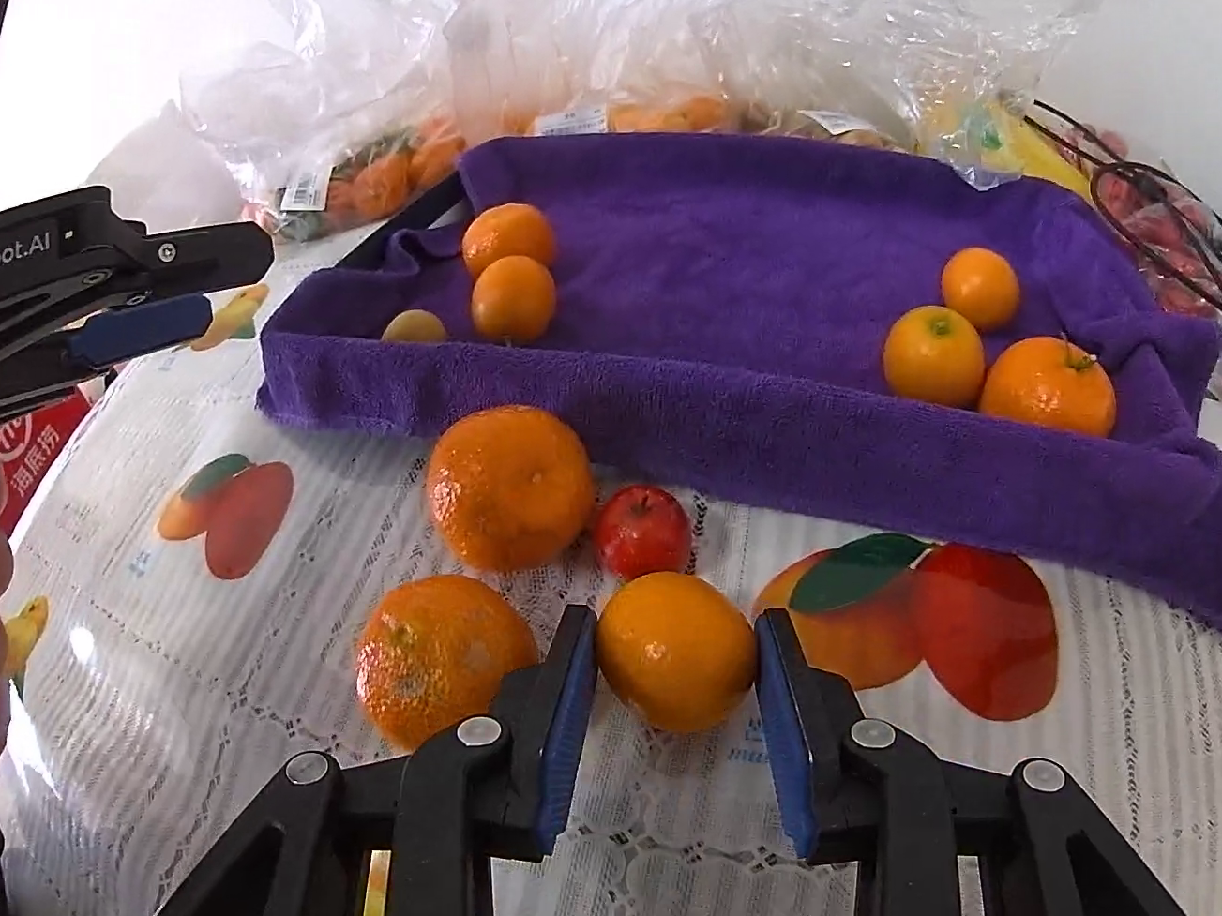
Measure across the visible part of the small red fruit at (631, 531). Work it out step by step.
Physical size ≈ 2.4 cm
Endpoints: (593, 538), (690, 522)
Apparent size = sqrt((690 - 593)^2 + (538 - 522)^2) = 98 px
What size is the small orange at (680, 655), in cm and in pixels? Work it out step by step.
Physical size ≈ 3.2 cm
Endpoints: (612, 597), (738, 704)
Apparent size = sqrt((738 - 612)^2 + (704 - 597)^2) = 165 px
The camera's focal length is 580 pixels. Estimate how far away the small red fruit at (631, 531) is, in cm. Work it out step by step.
Depth = focal length * physical size / apparent size = 580 * 2.4 / 98 = 14.2 cm
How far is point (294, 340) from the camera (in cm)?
17.1
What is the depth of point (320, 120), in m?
0.24
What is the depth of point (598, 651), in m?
0.11
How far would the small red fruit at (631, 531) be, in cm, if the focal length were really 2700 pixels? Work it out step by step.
Depth = focal length * physical size / apparent size = 2700 * 2.4 / 98 = 66.1 cm
